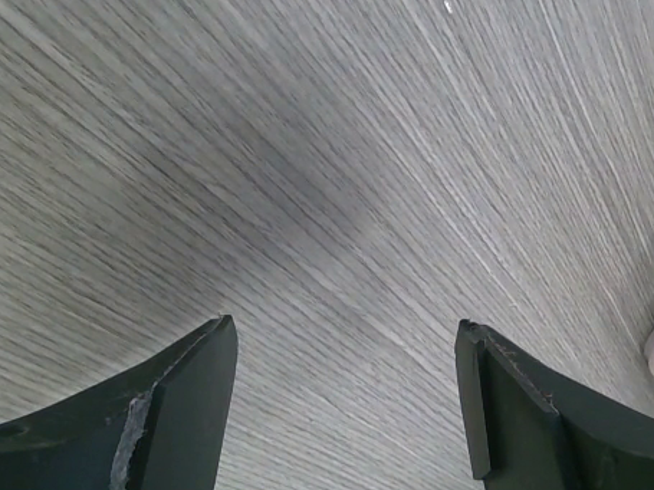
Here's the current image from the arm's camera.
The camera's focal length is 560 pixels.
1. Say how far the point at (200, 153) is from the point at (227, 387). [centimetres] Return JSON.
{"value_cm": 6}
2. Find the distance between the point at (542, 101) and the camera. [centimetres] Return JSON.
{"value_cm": 20}
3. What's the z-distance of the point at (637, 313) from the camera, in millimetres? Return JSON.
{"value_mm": 301}
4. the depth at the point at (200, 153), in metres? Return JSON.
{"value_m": 0.15}
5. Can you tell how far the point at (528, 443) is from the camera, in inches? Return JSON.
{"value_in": 4}
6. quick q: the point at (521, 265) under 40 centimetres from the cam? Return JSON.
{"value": true}
